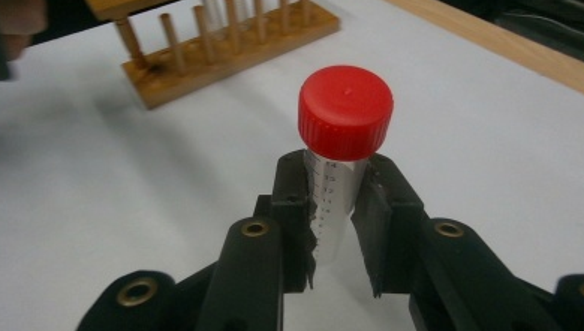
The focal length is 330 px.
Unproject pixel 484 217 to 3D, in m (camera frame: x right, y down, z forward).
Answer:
(0.139, 0.038, 0.230)

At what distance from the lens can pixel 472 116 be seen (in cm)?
29.4

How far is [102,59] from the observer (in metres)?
0.362

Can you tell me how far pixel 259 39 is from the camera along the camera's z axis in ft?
1.135

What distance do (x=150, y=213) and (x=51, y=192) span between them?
84 millimetres

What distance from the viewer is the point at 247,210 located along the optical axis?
23.9 cm

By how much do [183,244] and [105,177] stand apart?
9.4 cm

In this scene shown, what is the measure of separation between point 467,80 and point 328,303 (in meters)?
0.266

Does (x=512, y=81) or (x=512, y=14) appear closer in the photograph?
(x=512, y=81)

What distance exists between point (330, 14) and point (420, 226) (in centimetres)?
36.6

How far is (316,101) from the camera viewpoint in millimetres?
65

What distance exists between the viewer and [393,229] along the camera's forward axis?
7.7cm

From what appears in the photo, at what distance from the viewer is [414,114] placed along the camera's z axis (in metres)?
0.297

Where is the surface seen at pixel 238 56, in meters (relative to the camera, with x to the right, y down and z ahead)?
(-0.055, -0.113, 0.336)

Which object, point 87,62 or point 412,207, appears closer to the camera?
point 412,207

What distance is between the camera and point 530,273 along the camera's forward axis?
0.204 metres

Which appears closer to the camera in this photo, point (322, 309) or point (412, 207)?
point (412, 207)

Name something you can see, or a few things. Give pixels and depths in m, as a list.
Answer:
- red cap [343, 113]: 0.063 m
- wooden rack [225, 44]: 0.348 m
